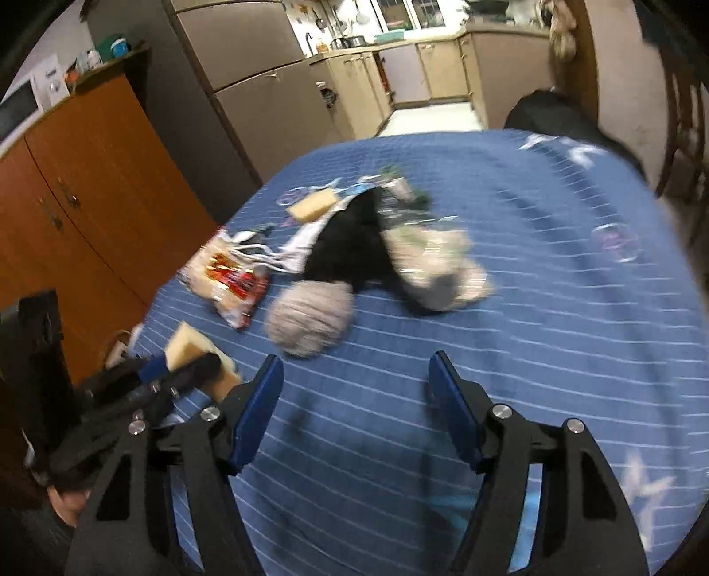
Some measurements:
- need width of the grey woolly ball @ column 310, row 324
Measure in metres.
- 0.054 metres
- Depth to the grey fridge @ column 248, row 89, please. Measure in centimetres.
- 65.3 centimetres
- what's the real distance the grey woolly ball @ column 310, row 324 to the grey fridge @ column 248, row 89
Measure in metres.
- 0.916 metres
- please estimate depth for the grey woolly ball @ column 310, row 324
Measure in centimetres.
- 15.4 centimetres
